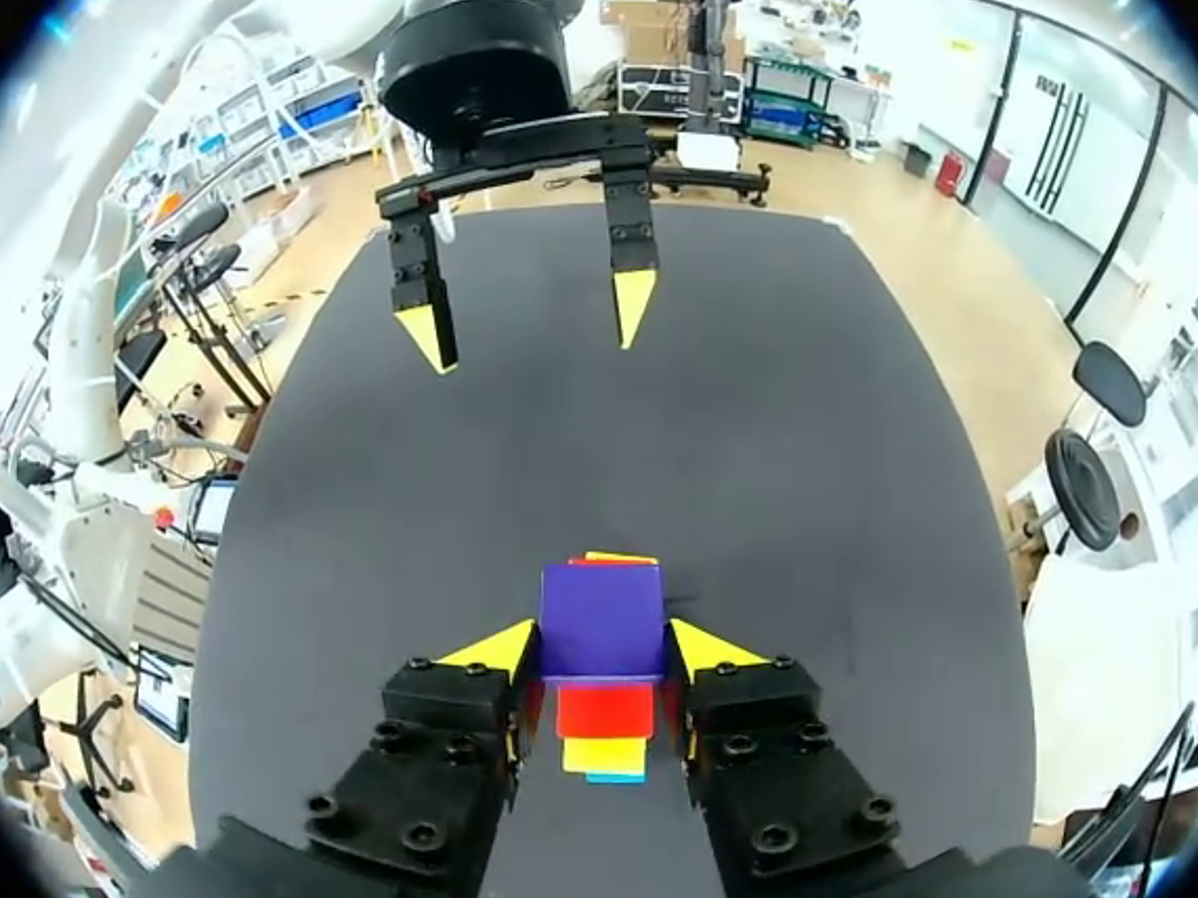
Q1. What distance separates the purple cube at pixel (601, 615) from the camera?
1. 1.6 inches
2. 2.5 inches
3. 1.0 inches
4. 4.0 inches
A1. 4

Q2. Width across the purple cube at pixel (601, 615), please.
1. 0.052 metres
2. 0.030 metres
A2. 2

